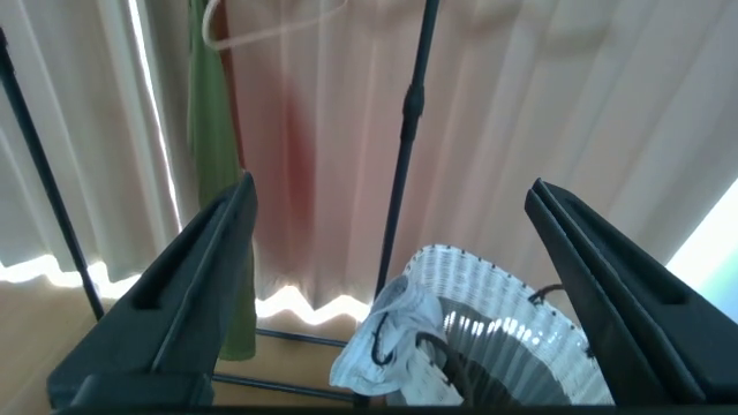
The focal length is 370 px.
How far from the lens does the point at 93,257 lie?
1.09 meters

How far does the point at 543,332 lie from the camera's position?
727mm

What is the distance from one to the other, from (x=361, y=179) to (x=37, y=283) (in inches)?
39.82

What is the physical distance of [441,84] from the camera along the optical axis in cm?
82.5

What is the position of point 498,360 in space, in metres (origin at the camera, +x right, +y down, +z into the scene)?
(0.297, 0.342, 0.839)

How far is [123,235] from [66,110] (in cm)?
35.8

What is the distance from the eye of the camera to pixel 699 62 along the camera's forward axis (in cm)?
72.4

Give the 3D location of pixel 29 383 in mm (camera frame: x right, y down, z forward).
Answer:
(-808, 420, 888)

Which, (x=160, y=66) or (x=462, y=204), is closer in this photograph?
(x=160, y=66)

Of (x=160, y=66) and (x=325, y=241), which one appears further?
(x=325, y=241)

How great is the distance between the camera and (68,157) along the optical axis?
2.920 feet

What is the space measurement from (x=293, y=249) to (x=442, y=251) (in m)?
0.46

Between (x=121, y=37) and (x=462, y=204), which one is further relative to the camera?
(x=462, y=204)

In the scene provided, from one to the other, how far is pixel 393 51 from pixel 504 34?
231 millimetres

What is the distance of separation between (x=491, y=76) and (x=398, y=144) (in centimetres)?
25.5

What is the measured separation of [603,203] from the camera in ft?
3.12

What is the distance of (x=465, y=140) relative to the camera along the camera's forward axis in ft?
2.98

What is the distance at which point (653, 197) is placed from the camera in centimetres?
89.2

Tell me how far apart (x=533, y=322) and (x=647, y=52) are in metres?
0.59

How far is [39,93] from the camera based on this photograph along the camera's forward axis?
31.32 inches

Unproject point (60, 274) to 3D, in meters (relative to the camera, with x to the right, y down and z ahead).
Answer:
(-0.889, 0.194, 1.076)
